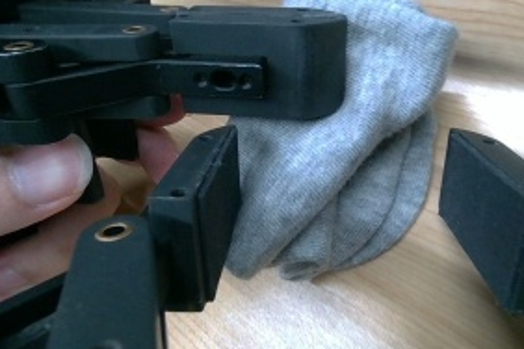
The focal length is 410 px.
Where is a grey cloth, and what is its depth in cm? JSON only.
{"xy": [337, 169], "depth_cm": 9.3}
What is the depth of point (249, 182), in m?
0.104
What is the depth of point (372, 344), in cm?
10.2
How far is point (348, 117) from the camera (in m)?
0.095
